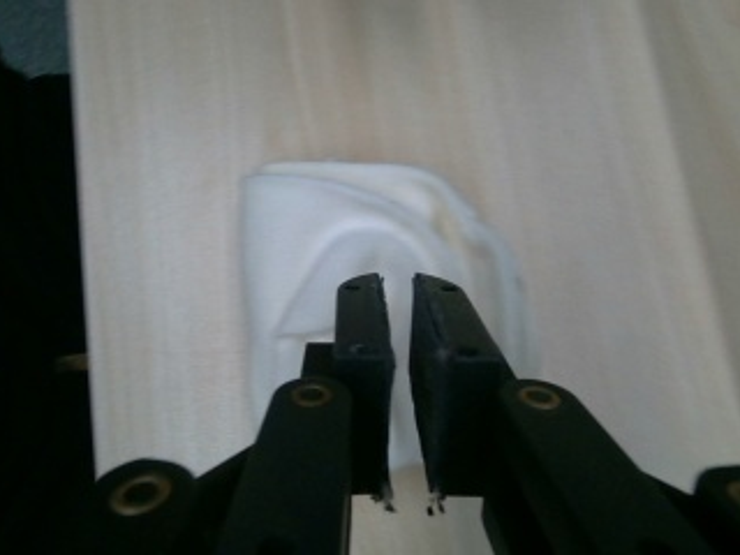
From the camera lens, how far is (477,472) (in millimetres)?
75

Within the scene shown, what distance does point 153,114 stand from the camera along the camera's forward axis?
0.175m

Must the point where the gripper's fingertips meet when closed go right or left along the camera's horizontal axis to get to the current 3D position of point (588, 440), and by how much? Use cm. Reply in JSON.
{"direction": "right", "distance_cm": 2.2}

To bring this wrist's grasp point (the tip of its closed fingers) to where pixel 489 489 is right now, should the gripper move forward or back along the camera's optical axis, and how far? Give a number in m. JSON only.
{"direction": "back", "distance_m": 0.040}

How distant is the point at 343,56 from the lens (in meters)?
0.179

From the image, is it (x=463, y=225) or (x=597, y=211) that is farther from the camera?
(x=597, y=211)

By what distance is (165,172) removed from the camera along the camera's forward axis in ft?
0.561

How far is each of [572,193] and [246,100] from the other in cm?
11.6

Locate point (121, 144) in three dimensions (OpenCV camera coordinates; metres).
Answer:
(-0.088, -0.047, 0.173)

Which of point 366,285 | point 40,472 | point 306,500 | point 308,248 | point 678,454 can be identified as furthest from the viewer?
point 40,472

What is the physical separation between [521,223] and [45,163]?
0.235 metres

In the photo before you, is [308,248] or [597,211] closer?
[308,248]

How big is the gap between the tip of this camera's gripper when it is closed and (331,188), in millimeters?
38

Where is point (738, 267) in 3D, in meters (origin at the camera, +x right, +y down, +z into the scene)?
(0.117, -0.003, 0.165)

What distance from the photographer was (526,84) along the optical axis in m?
0.176

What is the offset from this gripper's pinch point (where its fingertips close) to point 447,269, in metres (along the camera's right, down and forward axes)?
(0.015, -0.008, 0.006)

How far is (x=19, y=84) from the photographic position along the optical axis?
264 millimetres

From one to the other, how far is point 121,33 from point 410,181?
131 mm

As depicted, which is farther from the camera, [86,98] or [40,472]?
[40,472]

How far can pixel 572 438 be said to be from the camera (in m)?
0.060

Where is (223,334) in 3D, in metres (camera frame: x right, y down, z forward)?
(-0.048, 0.018, 0.161)

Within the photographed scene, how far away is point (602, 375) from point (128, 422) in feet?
0.492

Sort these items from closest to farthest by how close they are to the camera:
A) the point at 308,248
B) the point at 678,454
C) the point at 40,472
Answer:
the point at 308,248, the point at 678,454, the point at 40,472

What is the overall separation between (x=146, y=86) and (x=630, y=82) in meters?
0.170

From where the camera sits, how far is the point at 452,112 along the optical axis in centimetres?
17.5

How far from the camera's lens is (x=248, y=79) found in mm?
177
